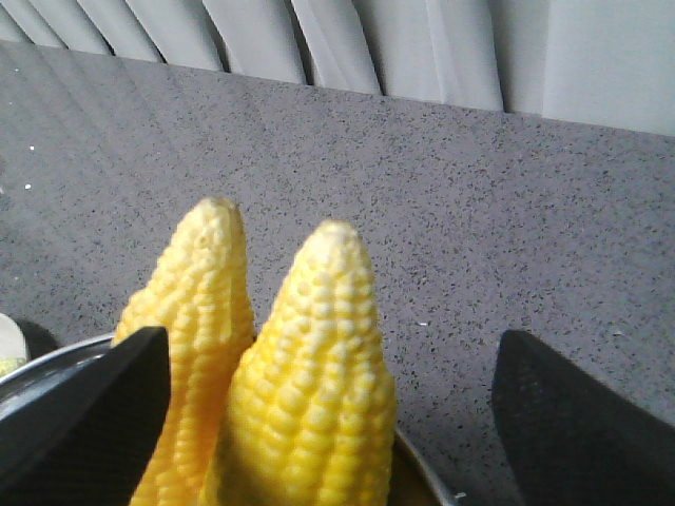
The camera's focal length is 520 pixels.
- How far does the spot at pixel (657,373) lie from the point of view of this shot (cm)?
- About 25.4 cm.
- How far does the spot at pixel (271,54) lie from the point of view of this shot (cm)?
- About 53.1 cm.
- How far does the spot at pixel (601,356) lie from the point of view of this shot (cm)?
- About 26.7 cm.
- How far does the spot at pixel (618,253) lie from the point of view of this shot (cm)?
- About 30.4 cm.
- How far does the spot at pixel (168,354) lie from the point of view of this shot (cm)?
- About 11.2 cm.
